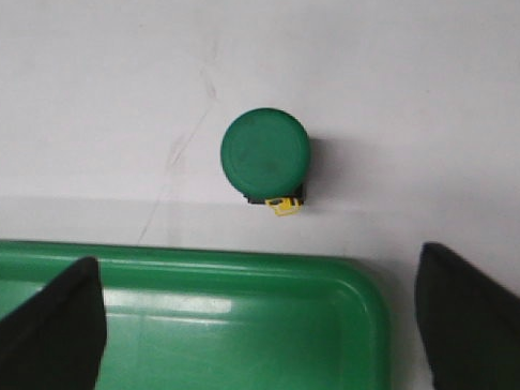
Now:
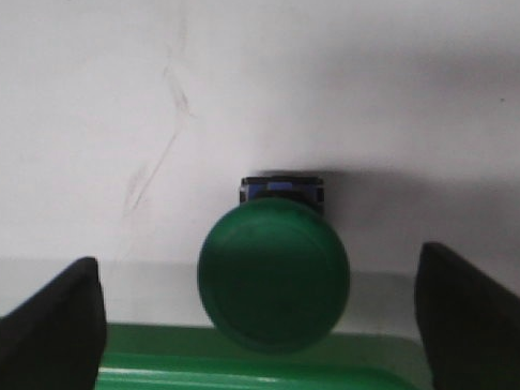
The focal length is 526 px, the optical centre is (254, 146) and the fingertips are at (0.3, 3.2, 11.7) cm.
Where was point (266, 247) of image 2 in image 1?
[260, 133]
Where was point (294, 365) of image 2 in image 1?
[281, 256]
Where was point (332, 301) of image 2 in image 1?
[300, 160]
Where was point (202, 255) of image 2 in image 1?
[223, 141]
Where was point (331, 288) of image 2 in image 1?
[299, 157]
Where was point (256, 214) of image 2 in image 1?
[255, 115]
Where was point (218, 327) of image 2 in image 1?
[232, 180]
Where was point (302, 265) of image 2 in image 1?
[282, 142]
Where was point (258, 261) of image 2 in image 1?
[256, 141]
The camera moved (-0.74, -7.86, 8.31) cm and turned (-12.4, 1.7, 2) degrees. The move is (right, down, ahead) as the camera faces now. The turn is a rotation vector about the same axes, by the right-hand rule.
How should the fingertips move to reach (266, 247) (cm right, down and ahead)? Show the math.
Same point in image 1: (260, 133)
Lens distortion: small
Without the rotation = (260, 133) rotated by (12.4, -1.7, -2) degrees = (242, 17)
Shift in y = 17 - 247 = -230 px
Pixels from centre = 17 - 146 = -129 px
Depth = (focal length × move down - pixels from centre × move ahead) / shift = (526 × (-7.86) - (-129) × 8.31) / (-230) = (-4134.36 - (-1071.99)) / (-230) = -3062.37 / (-230) = 13.3 cm
Right of the camera = (x - centre x) × depth / focal length = (266 - 254) × 13.3 / 526 = 0.3 cm
Down from the camera = (y - centre y) × depth / focal length = (247 - 146) × 13.3 / 526 = 2.6 cm
From the fingertips = (right, down, depth) - fingertips = (0.3, 2.6, 13.3) - (0.3, 3.2, 11.7) = (0.0, -0.6, 1.6) cm
Would the fingertips close on that exact spot? no
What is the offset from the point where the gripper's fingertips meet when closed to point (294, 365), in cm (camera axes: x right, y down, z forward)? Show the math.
Same point in image 1: (281, 256)
Lens distortion: small
Without the rotation = (281, 256) rotated by (12.4, -1.7, -2) degrees = (267, 140)
Shift in y = 140 - 365 = -225 px
Pixels from centre = 140 - 146 = -6 px
Depth = (focal length × move down - pixels from centre × move ahead) / shift = (526 × (-7.86) - (-6) × 8.31) / (-225) = (-4134.36 - (-49.86)) / (-225) = -4084.5 / (-225) = 18.2 cm
Right of the camera = (x - centre x) × depth / focal length = (294 - 254) × 18.2 / 526 = 1.4 cm
Down from the camera = (y - centre y) × depth / focal length = (365 - 146) × 18.2 / 526 = 7.6 cm
From the fingertips = (right, down, depth) - fingertips = (1.4, 7.6, 18.2) - (0.3, 3.2, 11.7) = (1.1, 4.4, 6.5) cm
Would the fingertips close on that exact spot? no
